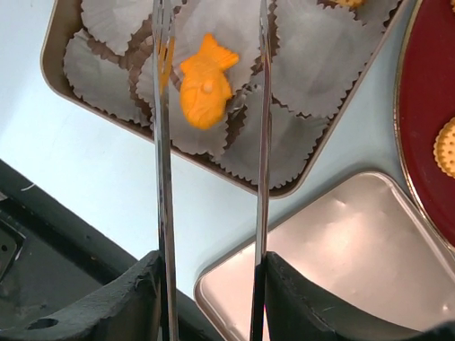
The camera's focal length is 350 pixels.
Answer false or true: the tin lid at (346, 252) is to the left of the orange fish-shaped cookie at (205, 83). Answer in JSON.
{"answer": "false"}

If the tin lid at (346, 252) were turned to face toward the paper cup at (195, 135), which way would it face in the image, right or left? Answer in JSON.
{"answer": "left"}

